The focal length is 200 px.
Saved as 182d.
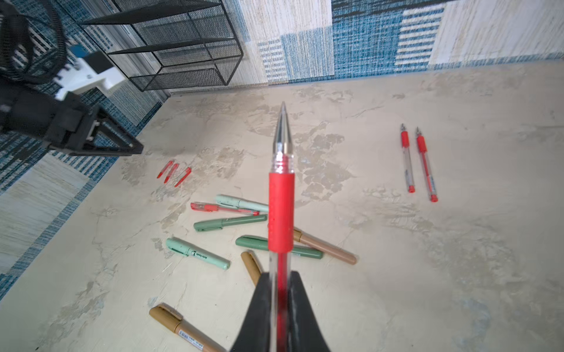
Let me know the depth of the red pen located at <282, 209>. Approx. 7.7 centimetres
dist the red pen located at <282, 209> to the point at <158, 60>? Approx. 78.8 centimetres
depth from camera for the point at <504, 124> Approx. 32.0 centimetres
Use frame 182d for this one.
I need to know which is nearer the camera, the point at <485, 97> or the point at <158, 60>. The point at <485, 97>
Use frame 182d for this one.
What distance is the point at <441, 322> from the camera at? Approx. 21.6 centimetres
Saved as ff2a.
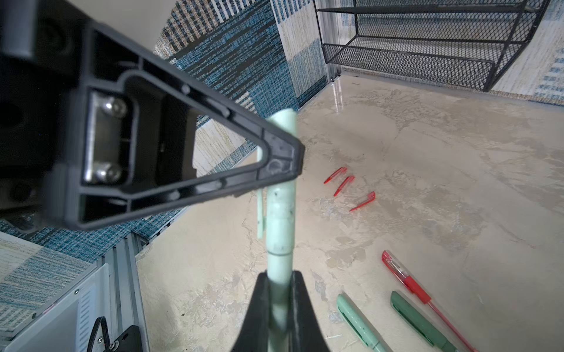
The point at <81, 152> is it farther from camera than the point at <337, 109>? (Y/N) N
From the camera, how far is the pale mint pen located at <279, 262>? Approx. 8.2 centimetres
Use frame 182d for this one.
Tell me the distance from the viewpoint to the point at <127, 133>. Approx. 31.4 centimetres
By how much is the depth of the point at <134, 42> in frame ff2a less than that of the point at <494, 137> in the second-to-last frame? 24.1 centimetres
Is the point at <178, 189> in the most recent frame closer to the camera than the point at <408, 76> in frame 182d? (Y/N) Y
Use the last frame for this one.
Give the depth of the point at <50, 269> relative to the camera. Approx. 42.6 centimetres
